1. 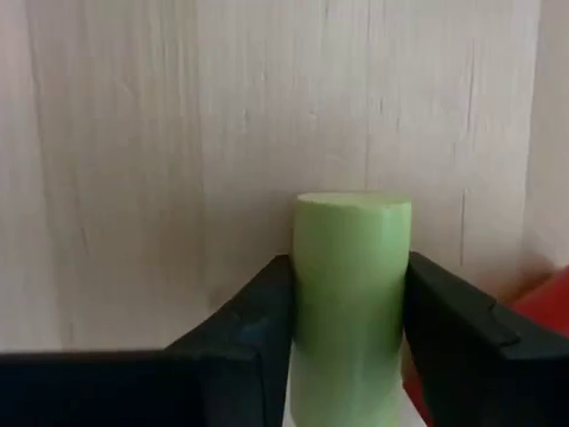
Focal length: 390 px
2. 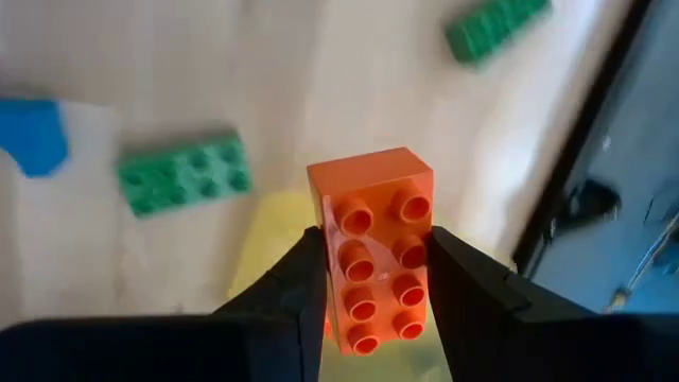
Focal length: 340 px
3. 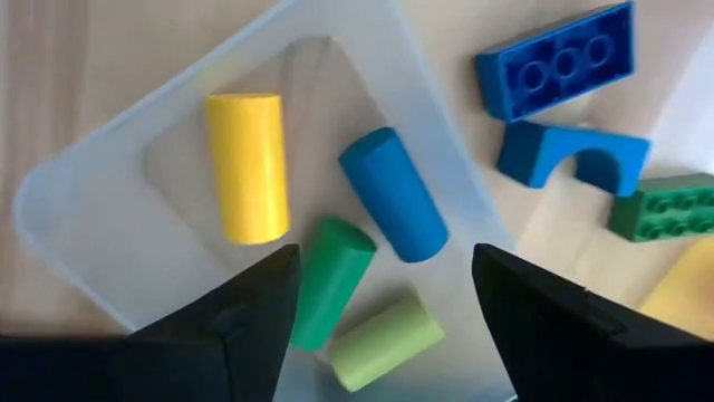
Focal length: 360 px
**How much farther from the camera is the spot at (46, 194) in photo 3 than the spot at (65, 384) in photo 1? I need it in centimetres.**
12.7 cm.

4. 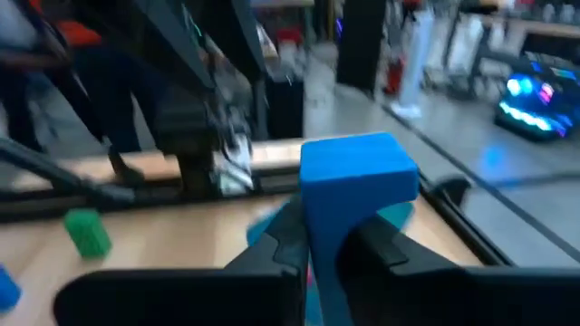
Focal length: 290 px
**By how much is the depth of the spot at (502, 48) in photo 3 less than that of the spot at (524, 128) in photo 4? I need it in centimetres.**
250.5 cm.

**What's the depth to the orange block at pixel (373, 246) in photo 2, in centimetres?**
~9.5 cm.

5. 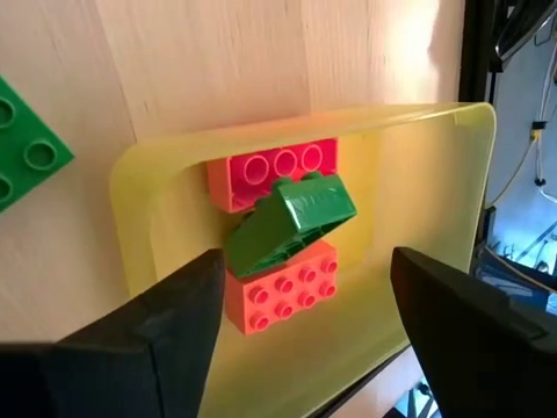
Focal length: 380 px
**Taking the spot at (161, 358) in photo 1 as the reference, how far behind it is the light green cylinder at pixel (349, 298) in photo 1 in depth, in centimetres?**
~5.0 cm.

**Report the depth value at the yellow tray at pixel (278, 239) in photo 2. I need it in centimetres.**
~24.1 cm.

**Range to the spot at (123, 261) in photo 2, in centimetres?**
~20.9 cm.

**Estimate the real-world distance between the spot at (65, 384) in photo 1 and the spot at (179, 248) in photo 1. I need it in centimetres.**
~7.8 cm.

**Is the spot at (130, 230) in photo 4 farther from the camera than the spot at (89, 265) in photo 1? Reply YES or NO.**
YES.

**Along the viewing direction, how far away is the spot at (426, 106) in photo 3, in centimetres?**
~17.8 cm.

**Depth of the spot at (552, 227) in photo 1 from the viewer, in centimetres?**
~10.8 cm.

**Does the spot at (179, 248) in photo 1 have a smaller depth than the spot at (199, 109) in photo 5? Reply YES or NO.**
YES.

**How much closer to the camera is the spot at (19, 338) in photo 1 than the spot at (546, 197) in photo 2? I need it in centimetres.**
19.9 cm.

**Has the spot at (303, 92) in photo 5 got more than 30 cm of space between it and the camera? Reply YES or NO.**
NO.

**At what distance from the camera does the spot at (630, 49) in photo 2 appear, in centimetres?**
~27.2 cm.

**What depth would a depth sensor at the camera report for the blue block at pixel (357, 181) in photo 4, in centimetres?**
~7.5 cm.

